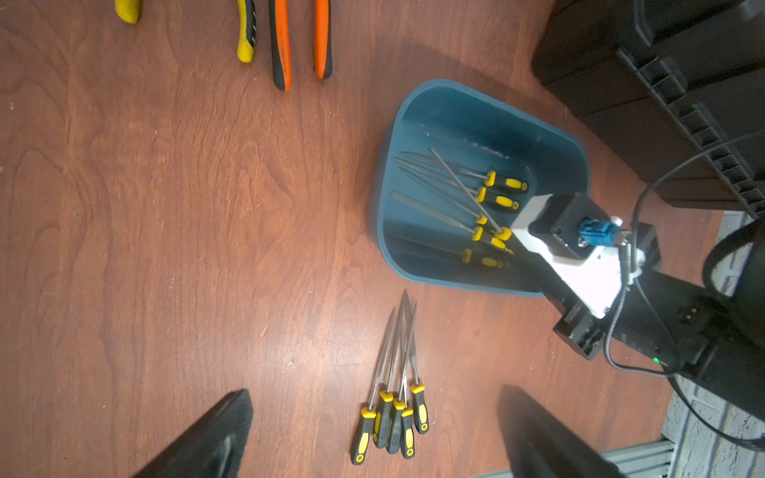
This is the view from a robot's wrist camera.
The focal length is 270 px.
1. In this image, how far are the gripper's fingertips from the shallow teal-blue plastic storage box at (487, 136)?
294mm
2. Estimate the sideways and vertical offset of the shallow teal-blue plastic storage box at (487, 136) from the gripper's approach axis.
125mm right; 52mm up
